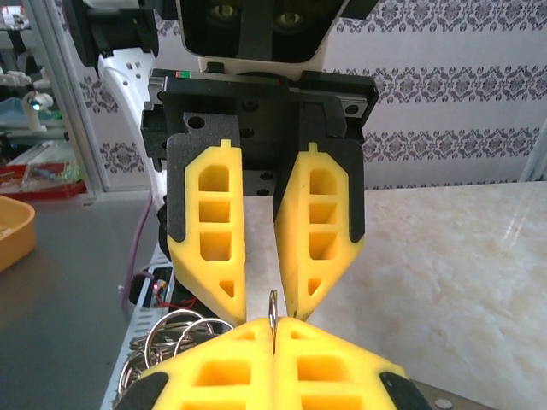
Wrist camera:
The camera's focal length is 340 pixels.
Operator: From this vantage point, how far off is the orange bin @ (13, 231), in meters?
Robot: The orange bin @ (13, 231) lies at roughly 0.501 m from the camera.
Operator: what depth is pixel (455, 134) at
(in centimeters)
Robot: The distance from the camera to pixel (455, 134) is 75.2 cm.
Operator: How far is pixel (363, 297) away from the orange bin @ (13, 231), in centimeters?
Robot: The real-world distance between pixel (363, 297) and the orange bin @ (13, 231) is approximately 52.6 cm.
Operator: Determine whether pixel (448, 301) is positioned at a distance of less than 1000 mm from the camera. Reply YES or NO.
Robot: YES
